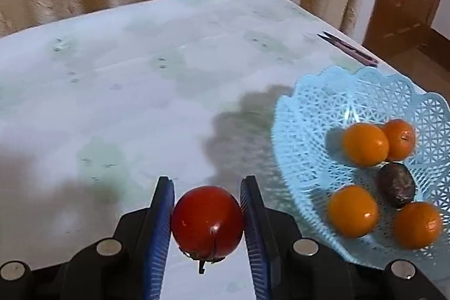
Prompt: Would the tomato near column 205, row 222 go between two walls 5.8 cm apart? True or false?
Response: True

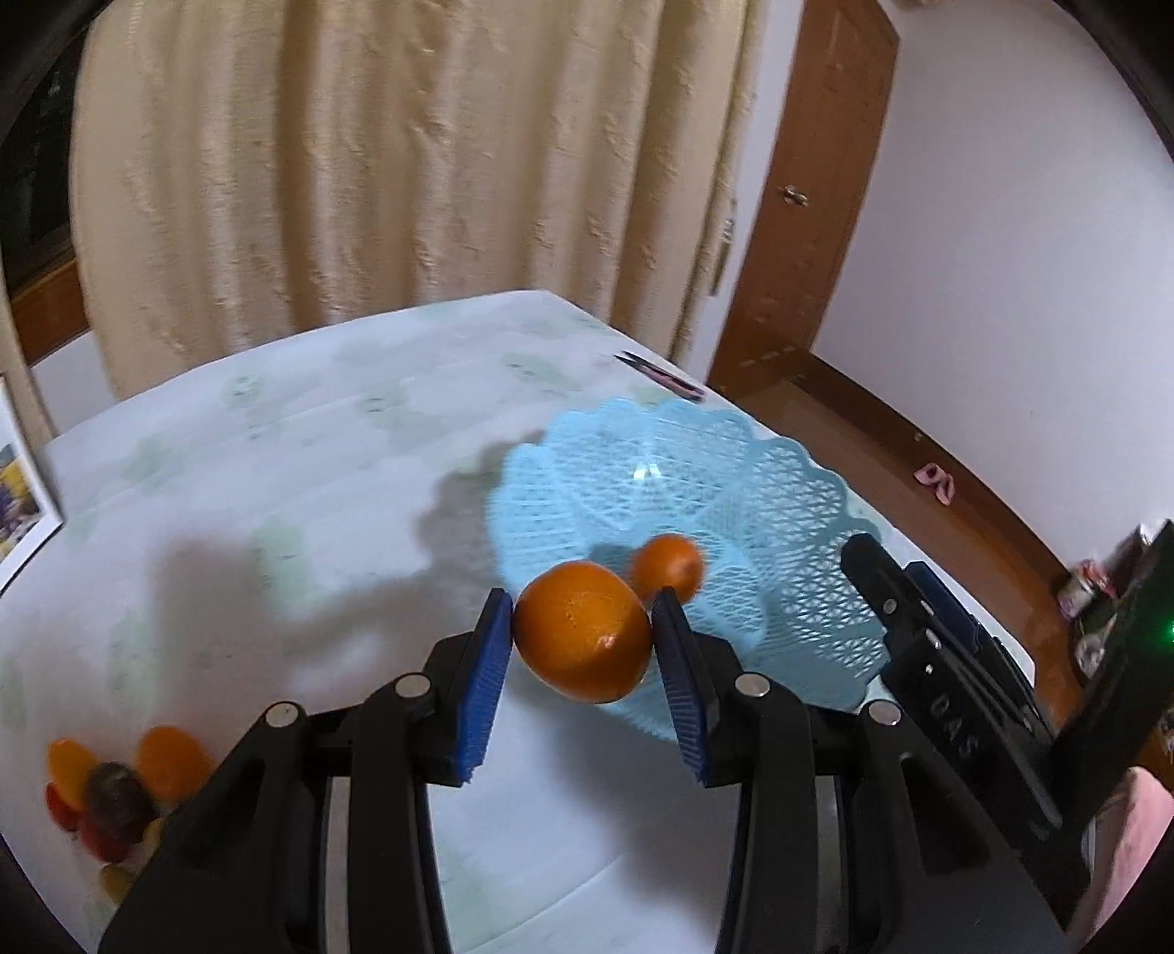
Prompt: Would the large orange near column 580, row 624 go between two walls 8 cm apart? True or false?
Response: True

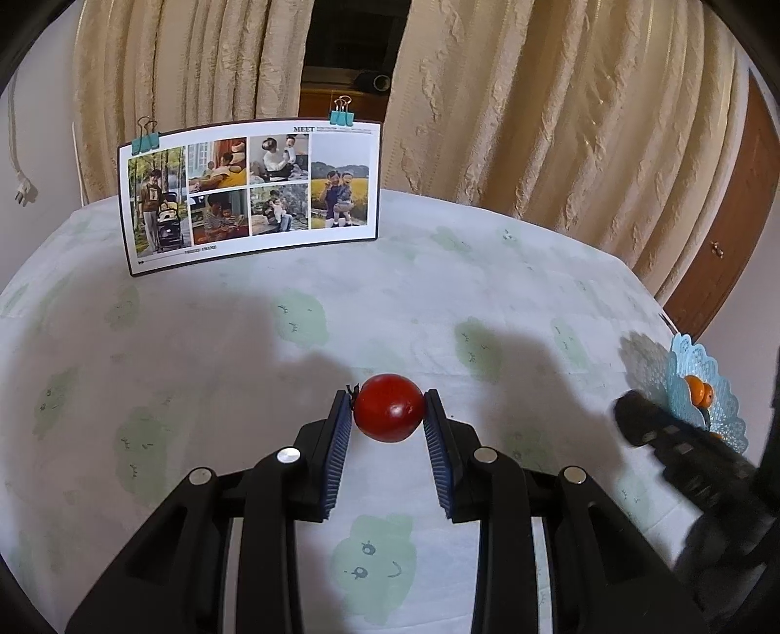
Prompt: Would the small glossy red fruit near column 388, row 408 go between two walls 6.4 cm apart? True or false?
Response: True

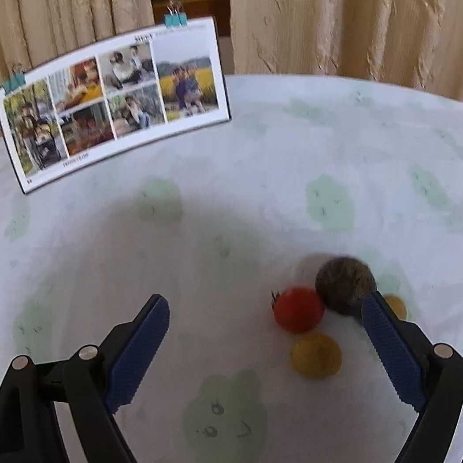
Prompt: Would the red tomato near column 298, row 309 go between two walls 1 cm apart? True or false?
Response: False

